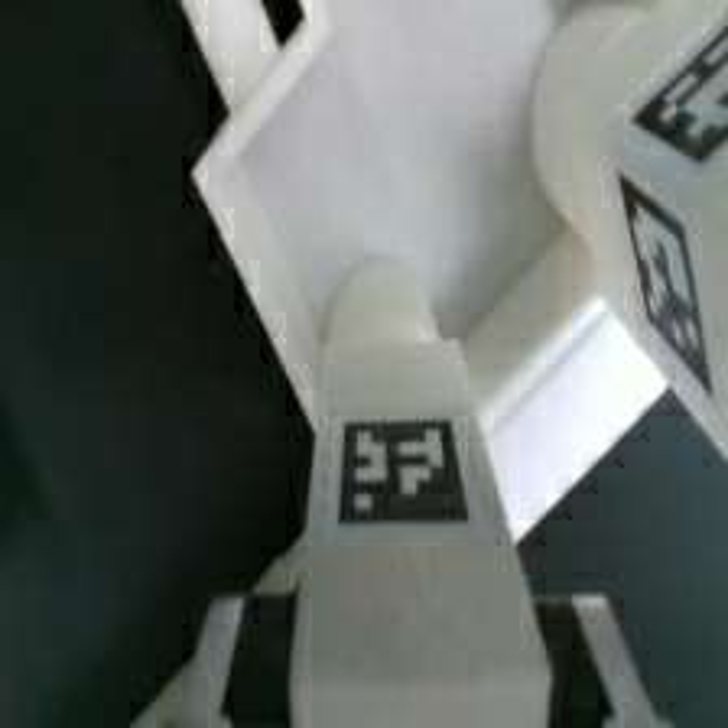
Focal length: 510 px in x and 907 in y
**How far does point x=498, y=372 lie from the point of view of this shot (centimetres)?**
Approximately 13.4 cm.

**Give me the direct distance from point x=498, y=372 to point x=274, y=469. Measure in centimetres.**
I'd say 7.2 cm.

**Work out how far point x=589, y=43 is from the camera's viewpoint. Measure in centimetres.**
Close to 12.4 cm.

